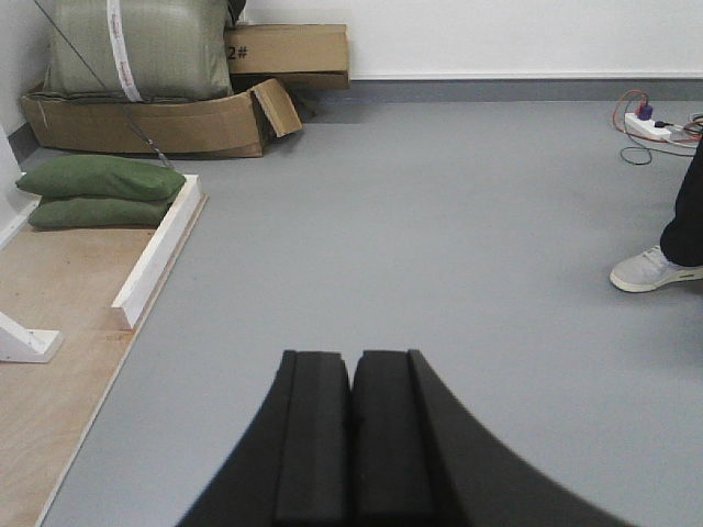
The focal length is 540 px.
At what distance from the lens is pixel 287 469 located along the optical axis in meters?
0.094

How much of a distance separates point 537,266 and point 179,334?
1004 millimetres

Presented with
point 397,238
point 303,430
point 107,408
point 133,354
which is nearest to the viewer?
point 303,430

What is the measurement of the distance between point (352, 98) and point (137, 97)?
987mm

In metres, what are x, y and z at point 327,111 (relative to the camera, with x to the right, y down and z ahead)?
(-0.107, -0.619, 2.510)

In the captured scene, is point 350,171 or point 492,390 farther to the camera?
point 350,171

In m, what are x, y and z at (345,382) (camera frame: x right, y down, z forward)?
(-0.001, 0.032, 0.126)

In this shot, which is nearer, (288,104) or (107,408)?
(107,408)

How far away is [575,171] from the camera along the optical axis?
2.015 m

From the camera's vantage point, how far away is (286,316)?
4.706 ft

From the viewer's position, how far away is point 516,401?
3.959 ft

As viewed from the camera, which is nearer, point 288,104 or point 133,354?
point 133,354

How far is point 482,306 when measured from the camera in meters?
1.449

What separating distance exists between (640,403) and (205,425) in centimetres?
93.9

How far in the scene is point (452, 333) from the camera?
1375 mm

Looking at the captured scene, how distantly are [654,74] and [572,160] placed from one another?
2.462ft

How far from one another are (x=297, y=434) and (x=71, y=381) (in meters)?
1.345

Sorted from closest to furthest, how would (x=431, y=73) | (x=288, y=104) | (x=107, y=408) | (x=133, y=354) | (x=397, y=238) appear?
1. (x=107, y=408)
2. (x=133, y=354)
3. (x=397, y=238)
4. (x=288, y=104)
5. (x=431, y=73)

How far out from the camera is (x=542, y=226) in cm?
173.9

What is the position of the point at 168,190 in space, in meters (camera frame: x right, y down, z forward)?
(-0.564, -0.172, 1.695)

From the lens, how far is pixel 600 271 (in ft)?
5.104

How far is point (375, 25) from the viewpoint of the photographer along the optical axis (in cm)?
238.1

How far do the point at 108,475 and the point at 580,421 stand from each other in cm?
96.8
